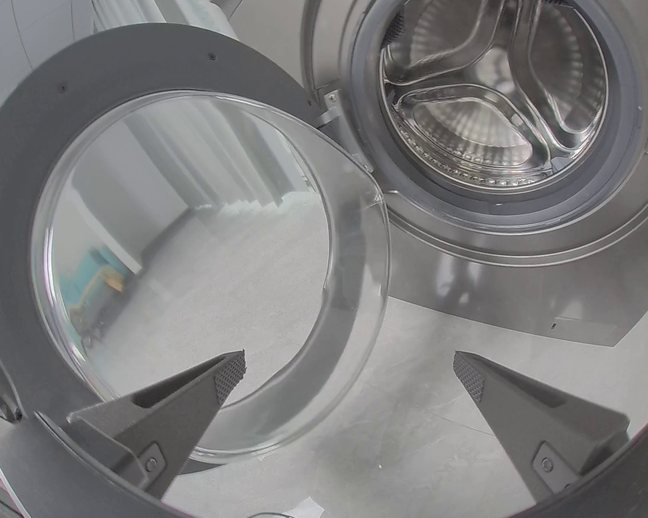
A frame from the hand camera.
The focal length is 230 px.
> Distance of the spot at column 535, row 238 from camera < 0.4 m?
Yes
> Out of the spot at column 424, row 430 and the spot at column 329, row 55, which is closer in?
spot at column 329, row 55
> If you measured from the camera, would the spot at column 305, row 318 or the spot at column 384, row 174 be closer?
spot at column 384, row 174
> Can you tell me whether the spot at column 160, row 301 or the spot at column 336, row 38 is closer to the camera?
spot at column 336, row 38
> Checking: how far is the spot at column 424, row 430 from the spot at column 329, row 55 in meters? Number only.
0.655
